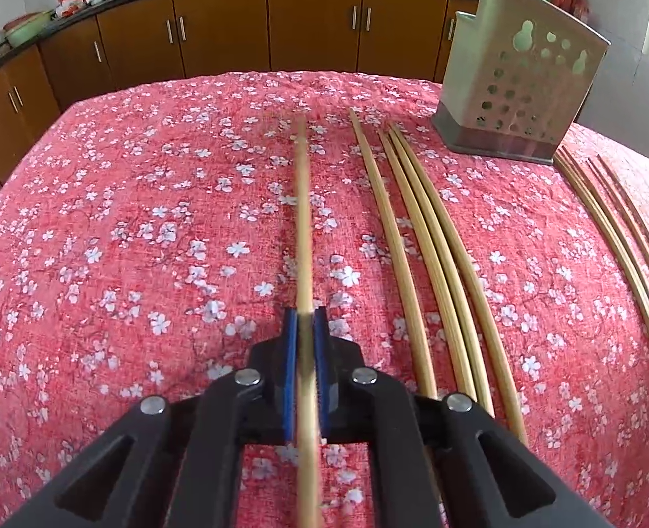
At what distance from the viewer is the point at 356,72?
1.142m

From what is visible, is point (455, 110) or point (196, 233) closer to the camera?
point (196, 233)

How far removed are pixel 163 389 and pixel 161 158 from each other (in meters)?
0.162

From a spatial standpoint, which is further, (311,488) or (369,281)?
(369,281)

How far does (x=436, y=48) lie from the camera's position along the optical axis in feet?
3.428

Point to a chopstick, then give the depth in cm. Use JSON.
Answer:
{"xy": [303, 216], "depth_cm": 16.0}

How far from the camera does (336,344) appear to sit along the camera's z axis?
0.099m

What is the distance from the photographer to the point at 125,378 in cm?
10.7

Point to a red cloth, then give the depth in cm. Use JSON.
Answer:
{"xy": [116, 236], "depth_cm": 14.9}

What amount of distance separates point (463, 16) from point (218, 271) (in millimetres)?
234

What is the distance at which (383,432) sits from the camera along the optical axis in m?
0.060

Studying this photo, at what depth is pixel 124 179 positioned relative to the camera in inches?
6.98

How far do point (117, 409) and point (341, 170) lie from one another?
18.3cm

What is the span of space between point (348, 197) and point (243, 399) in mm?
134

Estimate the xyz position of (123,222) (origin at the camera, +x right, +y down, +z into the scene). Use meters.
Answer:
(-0.121, -0.024, 0.155)

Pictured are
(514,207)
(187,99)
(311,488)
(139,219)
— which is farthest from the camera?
(187,99)

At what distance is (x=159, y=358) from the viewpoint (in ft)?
0.376

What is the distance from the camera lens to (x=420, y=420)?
0.072 m

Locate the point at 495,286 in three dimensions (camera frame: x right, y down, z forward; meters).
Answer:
(0.092, 0.013, 0.147)
